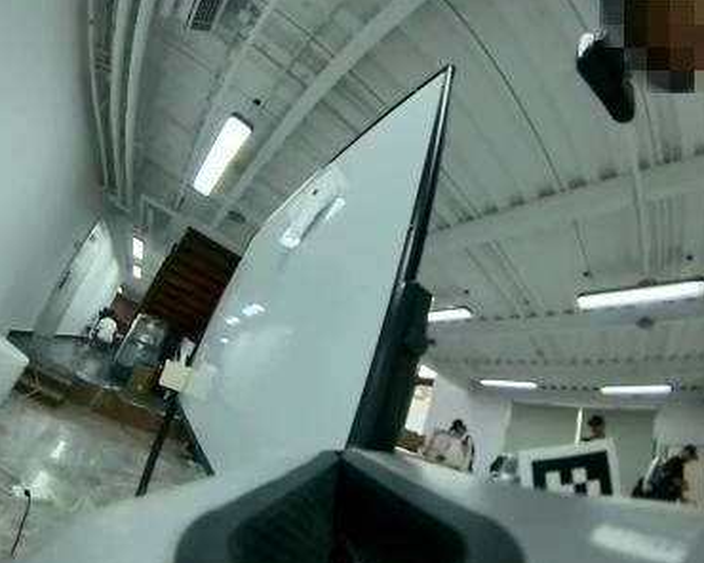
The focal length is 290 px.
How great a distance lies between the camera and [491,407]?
5.050 meters

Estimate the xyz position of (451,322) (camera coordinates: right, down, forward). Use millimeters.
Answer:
(1481, 588, 4124)

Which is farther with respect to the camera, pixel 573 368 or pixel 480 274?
pixel 573 368

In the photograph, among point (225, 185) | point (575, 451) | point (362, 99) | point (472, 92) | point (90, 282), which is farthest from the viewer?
point (90, 282)

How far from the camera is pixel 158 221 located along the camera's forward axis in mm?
3766

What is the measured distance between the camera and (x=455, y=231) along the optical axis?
249.9 centimetres

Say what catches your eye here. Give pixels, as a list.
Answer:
- board (316, 326)

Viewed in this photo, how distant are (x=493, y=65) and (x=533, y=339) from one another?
374.5 centimetres

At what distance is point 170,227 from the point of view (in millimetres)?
3838

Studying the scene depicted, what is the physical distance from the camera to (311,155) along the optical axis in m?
2.280

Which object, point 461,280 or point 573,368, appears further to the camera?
point 573,368

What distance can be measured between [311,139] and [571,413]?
5977 mm

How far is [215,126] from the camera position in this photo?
86.43 inches

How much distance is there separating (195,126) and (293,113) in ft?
3.635

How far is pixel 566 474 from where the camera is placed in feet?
0.406

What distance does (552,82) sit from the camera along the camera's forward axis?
125.9 centimetres

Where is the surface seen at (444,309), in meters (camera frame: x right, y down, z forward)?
(1.091, 0.315, 3.318)

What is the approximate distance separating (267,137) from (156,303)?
333.4 cm
